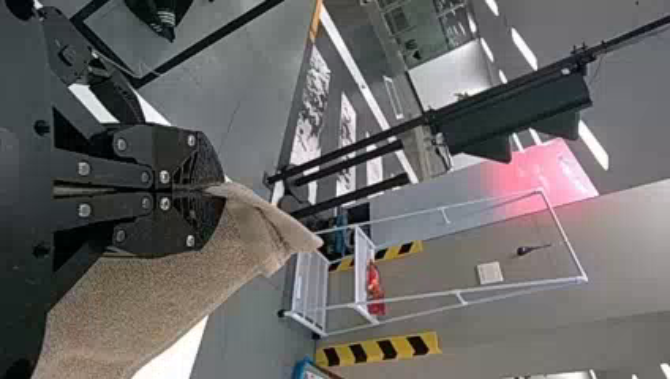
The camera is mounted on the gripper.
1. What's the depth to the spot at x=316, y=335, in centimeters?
Roughly 228.9 cm from the viewpoint.
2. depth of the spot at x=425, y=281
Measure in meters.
Roughly 2.170 m.
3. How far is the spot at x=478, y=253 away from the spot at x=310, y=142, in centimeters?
Straight line: 176.4 cm.
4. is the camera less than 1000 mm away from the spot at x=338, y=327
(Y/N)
N
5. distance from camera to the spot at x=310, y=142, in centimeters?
Roughly 319.2 cm from the viewpoint.
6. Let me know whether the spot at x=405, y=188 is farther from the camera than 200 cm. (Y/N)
Y
